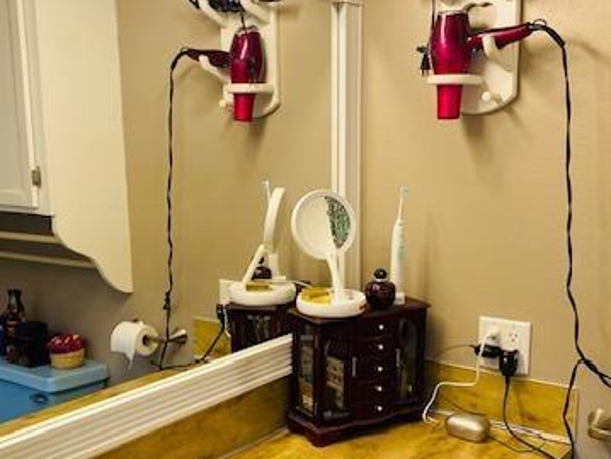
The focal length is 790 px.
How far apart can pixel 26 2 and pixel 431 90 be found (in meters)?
0.86

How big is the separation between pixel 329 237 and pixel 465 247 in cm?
29

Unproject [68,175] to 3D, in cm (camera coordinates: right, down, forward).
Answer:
(-38, -9, 129)

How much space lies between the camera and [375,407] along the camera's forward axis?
5.41ft

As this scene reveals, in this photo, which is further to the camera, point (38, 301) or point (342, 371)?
point (342, 371)

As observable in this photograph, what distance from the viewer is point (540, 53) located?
158cm

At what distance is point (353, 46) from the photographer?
1.79m

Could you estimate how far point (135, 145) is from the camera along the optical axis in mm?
1397

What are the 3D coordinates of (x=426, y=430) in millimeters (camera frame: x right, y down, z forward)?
(262, 436, 1679)

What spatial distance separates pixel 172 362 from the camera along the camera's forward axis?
1447 mm

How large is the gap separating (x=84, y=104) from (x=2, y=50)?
16 centimetres

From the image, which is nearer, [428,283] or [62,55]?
[62,55]

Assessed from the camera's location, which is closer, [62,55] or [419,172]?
[62,55]

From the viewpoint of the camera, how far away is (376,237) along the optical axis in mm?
1851

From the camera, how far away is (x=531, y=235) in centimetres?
162

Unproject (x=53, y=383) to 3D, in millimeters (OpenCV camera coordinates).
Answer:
(-405, 248, 1248)

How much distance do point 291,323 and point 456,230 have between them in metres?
0.41

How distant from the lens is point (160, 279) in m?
1.47

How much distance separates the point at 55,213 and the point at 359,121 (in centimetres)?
79

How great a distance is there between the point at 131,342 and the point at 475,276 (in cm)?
75

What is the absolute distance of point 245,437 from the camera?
1.59 meters
